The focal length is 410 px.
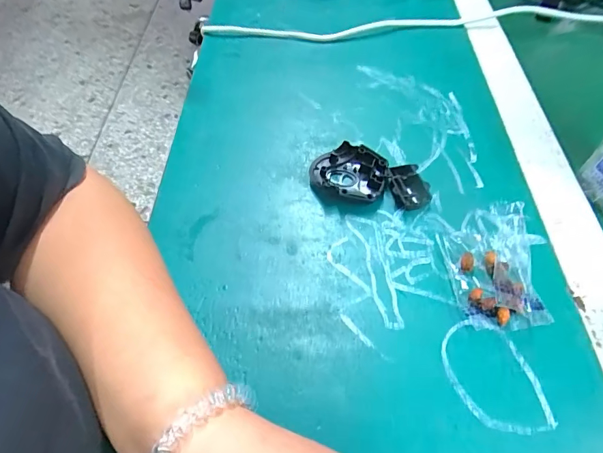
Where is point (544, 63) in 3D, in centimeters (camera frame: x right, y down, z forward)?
(29.0, -19.4, 48.9)

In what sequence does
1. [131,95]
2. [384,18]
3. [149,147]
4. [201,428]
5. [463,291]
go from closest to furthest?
[201,428]
[463,291]
[384,18]
[149,147]
[131,95]

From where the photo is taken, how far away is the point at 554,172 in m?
0.338

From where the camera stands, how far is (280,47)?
1.547 feet

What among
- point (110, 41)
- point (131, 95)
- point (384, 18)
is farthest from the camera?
point (110, 41)

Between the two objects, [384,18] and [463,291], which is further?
[384,18]

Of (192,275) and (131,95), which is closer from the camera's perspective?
(192,275)

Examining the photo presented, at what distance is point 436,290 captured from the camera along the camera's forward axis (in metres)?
0.276

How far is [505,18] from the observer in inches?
18.54

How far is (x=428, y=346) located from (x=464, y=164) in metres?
0.163

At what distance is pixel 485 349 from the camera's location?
0.251m

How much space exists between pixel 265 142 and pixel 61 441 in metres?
0.269

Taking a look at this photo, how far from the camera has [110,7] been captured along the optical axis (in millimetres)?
2157

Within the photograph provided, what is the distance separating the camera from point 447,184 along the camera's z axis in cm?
33.0

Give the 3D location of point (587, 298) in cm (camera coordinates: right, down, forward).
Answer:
(18.8, 4.7, 27.0)

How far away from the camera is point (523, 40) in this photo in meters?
0.487

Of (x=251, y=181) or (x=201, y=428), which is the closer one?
(x=201, y=428)

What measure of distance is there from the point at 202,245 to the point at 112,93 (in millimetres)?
1605

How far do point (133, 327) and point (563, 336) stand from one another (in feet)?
0.827

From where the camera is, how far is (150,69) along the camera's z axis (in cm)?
178.1

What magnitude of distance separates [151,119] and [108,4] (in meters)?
1.098

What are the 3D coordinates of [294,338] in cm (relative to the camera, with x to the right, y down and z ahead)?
(-0.5, 7.2, 26.2)

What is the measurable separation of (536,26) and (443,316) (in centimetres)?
40.7
